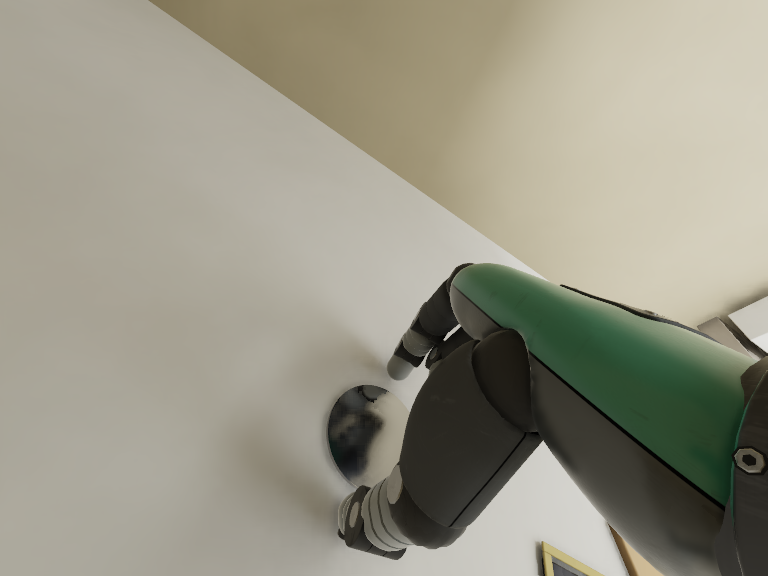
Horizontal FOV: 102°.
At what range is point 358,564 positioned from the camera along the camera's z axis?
166mm

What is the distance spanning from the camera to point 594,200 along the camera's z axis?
2.462 ft

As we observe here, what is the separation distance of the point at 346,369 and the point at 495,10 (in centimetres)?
73.8

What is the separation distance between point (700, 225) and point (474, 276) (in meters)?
0.921

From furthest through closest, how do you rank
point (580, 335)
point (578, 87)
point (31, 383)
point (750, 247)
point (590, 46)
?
point (750, 247), point (578, 87), point (590, 46), point (31, 383), point (580, 335)

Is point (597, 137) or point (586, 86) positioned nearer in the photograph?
point (586, 86)

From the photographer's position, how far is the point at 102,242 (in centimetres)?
20.6

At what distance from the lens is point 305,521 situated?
6.54 inches

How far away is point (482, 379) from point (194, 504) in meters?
0.152

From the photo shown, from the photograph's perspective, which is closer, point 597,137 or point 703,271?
point 597,137

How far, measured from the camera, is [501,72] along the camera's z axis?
2.148 ft

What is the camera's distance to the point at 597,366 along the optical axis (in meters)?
0.069

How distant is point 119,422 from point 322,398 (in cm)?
10.7

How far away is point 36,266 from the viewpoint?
178 mm

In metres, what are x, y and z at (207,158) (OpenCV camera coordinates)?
(-0.175, -0.128, 0.311)

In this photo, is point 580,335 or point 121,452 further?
point 121,452

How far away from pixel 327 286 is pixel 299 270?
28 mm

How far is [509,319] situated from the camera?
99mm

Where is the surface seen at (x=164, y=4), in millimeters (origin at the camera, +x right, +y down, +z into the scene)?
(-516, -667, 738)

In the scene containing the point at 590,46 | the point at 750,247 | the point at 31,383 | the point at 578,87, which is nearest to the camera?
the point at 31,383

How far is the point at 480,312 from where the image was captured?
0.380 feet

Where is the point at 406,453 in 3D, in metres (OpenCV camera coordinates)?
(0.008, 0.056, 0.107)

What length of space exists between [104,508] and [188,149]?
0.295m
